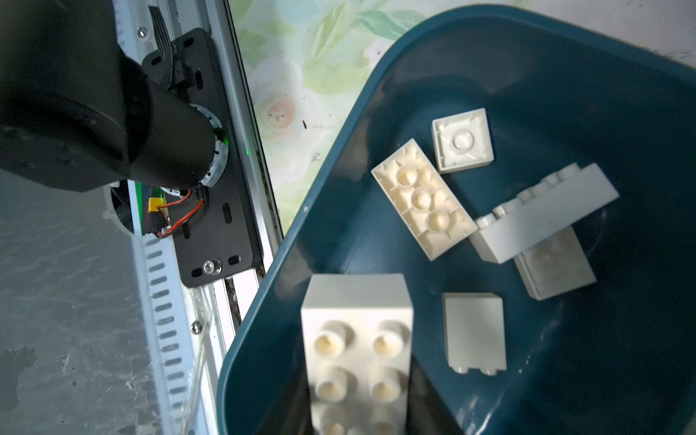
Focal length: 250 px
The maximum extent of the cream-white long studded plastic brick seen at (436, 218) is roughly 6.3 centimeters.
